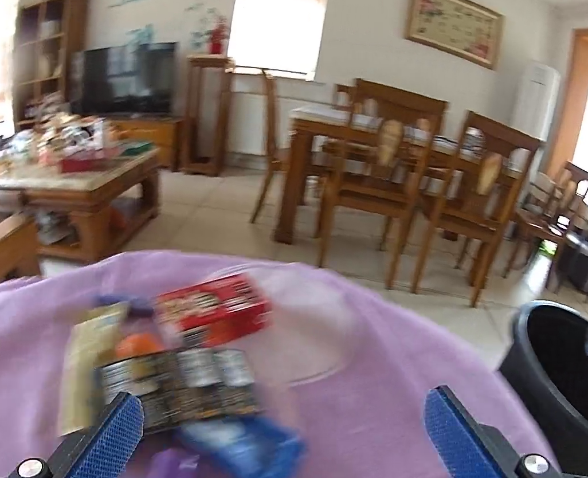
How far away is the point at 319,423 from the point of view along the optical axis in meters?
0.224

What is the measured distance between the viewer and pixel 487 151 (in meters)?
1.527

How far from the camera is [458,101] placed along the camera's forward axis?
323.7 cm

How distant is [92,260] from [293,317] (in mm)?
1587

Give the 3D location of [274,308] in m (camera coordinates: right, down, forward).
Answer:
(-0.018, 0.066, 0.334)

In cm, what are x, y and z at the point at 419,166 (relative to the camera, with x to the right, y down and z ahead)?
(60.8, -36.9, 164.2)

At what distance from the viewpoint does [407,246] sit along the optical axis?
2433 mm

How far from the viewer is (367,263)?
210.6 centimetres

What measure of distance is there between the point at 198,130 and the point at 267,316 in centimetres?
329.4

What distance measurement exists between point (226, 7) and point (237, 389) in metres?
3.788

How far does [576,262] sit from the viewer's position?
244.3 centimetres

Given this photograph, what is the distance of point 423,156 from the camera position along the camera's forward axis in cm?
161.3

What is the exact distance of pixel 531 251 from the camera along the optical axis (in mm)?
2732

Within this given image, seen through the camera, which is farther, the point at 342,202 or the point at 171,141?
the point at 171,141

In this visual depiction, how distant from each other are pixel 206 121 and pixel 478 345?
9.690 ft

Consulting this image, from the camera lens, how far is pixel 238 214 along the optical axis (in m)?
2.454

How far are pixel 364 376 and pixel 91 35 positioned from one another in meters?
4.434

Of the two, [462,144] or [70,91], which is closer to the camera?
[462,144]

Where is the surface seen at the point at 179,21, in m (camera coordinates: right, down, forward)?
(-1.138, -2.324, 3.062)

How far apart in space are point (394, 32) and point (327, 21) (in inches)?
25.94

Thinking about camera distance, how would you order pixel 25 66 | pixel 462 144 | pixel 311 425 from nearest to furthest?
pixel 311 425 < pixel 462 144 < pixel 25 66

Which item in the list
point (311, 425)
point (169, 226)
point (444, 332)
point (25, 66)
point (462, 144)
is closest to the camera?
point (311, 425)

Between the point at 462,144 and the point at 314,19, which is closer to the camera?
the point at 462,144
